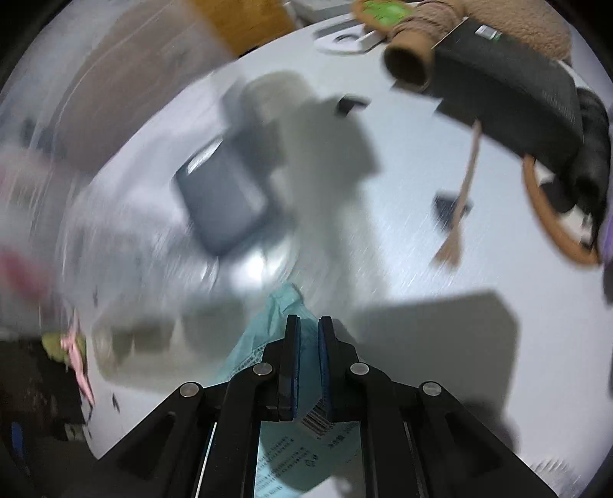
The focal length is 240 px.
i need the depth for the spot at (317, 204)
[A] 114.5 centimeters
[B] 16.7 centimeters
[C] 60.3 centimeters
[D] 31.7 centimeters
=> B
Which of these is closer to the viewer: the spot at (456, 305) or the spot at (253, 386)?
[A] the spot at (253, 386)
[B] the spot at (456, 305)
=> A
For this photo, is the spot at (380, 388) or the spot at (288, 341) closer to the camera?
[A] the spot at (288, 341)
[B] the spot at (380, 388)
=> B
How far does the spot at (303, 231) lie from the point of view of this shot?
[A] 32.4 centimeters
[B] 8.6 centimeters
[C] 16.7 centimeters
[D] 63.0 centimeters
=> C
How far does the spot at (387, 392) lie from the point of view of this shot?
[A] 10.2 centimeters
[B] 6.6 centimeters
=> B
